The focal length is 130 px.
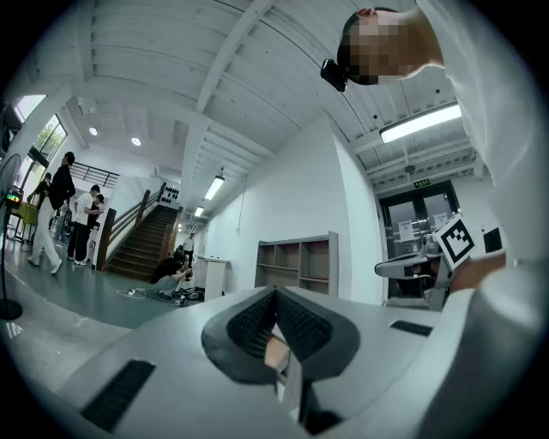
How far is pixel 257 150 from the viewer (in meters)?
2.125

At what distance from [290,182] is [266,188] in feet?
1.749

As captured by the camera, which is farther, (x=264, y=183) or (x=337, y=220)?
(x=264, y=183)

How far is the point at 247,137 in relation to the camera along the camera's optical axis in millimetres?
1656

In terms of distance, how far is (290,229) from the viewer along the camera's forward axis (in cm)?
133.3

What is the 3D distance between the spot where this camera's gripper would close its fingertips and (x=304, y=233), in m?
1.099

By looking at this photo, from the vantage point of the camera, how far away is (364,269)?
94.7 centimetres

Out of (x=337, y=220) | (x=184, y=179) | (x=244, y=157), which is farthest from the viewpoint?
(x=184, y=179)

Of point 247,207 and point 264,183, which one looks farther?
point 247,207

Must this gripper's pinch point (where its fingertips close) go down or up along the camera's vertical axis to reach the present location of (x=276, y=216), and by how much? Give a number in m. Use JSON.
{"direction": "up", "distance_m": 0.097}

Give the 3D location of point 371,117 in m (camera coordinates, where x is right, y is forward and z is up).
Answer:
(1.311, 1.232, 1.390)

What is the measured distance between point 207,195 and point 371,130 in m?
3.632

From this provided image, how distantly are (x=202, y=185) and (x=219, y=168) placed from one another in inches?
41.52

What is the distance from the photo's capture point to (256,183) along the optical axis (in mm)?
2319

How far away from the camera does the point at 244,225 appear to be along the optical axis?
2.243 metres

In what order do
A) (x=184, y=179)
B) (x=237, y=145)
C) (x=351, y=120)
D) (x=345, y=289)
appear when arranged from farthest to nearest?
(x=184, y=179) → (x=237, y=145) → (x=351, y=120) → (x=345, y=289)

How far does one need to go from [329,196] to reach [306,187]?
0.315 meters

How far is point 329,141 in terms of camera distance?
3.819 feet

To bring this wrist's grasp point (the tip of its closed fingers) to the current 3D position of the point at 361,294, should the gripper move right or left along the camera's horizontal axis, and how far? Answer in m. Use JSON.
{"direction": "right", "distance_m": 0.690}

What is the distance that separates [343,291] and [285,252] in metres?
0.665

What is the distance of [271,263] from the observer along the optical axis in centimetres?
142.9

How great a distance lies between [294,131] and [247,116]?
0.713 meters

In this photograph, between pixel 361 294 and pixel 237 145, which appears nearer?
pixel 361 294

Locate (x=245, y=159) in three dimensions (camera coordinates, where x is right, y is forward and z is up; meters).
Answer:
(-0.558, 2.364, 1.197)

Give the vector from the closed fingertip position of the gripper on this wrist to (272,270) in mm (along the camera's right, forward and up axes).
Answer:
(-30, 1278, -512)

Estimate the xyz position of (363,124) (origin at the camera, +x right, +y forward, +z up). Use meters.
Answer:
(1.261, 1.371, 1.356)

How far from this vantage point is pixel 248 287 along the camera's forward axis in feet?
5.633
